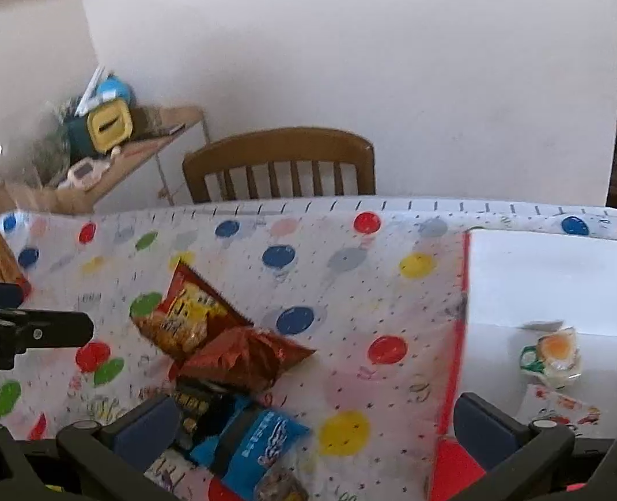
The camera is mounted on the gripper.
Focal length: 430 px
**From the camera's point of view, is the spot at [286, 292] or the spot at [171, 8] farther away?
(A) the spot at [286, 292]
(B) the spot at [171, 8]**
B

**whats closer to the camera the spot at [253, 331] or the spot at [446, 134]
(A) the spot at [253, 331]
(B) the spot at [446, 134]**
A

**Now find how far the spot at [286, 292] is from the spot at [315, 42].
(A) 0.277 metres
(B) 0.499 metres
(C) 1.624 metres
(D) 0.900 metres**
D

